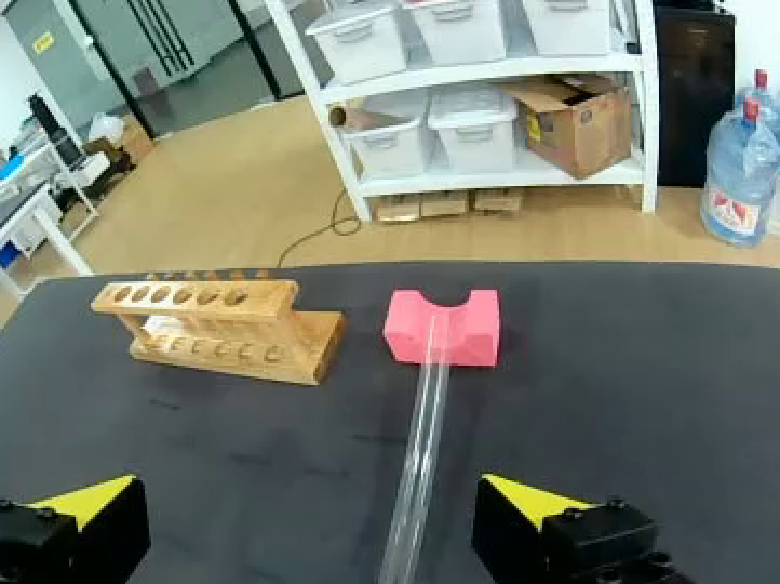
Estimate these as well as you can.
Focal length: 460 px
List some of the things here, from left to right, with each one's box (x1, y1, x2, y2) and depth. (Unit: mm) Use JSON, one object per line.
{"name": "wooden test tube rack", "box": [91, 279, 344, 385], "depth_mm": 409}
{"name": "white plastic storage bin", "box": [307, 0, 406, 84], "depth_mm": 1242}
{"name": "white metal shelf", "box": [320, 24, 644, 106], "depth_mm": 1107}
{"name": "white plastic storage bin", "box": [346, 91, 434, 177], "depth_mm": 1532}
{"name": "white metal shelf", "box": [359, 145, 646, 197], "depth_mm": 1407}
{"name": "pink block", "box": [382, 290, 499, 368], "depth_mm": 304}
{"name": "white plastic storage bin", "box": [428, 87, 519, 173], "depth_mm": 1346}
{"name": "cardboard box", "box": [503, 76, 631, 180], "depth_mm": 1153}

